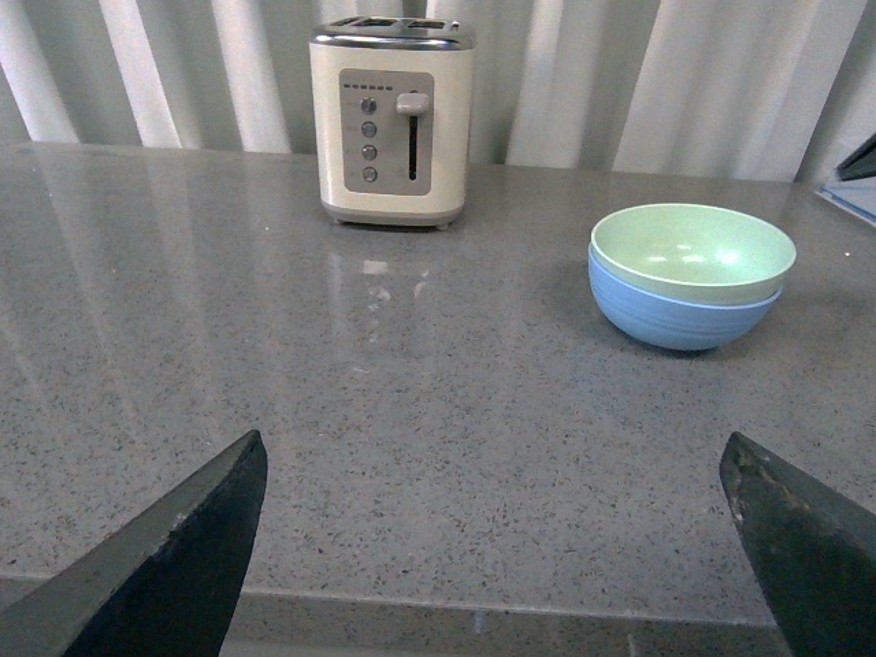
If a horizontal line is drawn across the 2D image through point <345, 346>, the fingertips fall below it.
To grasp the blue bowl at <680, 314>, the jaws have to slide right.
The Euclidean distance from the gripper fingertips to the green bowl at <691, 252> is 404 millimetres.
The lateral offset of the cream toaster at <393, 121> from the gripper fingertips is 48 millimetres left.
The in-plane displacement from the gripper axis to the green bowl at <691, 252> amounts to 198 millimetres right and 92 millimetres down.
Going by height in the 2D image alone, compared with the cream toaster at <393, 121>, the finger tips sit lower.
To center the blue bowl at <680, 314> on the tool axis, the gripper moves 146 millimetres right and 91 millimetres down.
